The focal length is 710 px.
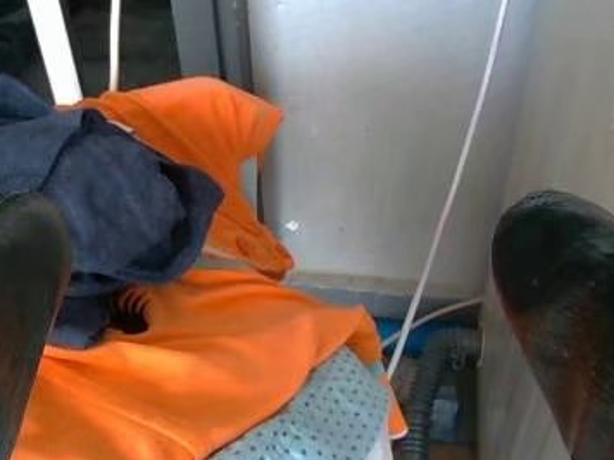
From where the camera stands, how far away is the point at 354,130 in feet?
2.990

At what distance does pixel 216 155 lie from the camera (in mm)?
488

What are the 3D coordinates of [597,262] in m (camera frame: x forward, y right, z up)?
(0.083, 0.033, -0.004)

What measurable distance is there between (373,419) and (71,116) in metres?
0.181

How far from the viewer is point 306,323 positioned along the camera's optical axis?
0.328 m

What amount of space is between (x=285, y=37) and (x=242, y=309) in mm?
568

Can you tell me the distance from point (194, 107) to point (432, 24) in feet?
1.375

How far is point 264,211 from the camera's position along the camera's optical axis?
1.021m

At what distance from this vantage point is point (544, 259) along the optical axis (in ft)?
0.311

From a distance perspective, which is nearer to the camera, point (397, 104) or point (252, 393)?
point (252, 393)

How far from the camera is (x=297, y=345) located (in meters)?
0.307

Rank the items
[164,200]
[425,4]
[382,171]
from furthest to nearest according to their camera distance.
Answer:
[382,171] > [425,4] > [164,200]

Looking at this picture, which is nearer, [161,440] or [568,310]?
[568,310]

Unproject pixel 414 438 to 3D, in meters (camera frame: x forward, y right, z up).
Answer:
(0.956, 0.139, -0.273)

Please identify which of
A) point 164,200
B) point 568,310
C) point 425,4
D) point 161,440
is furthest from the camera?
point 425,4

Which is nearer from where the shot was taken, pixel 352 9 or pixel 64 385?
pixel 64 385

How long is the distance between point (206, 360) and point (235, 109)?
0.265m

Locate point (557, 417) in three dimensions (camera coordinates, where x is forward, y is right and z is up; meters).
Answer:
(0.095, 0.032, -0.024)

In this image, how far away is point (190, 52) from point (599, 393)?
77.0 cm

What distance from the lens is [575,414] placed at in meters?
0.089

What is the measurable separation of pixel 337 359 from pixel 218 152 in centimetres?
21.4

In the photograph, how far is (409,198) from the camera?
3.203 ft

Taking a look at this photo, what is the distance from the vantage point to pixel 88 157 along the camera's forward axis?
27.5 centimetres
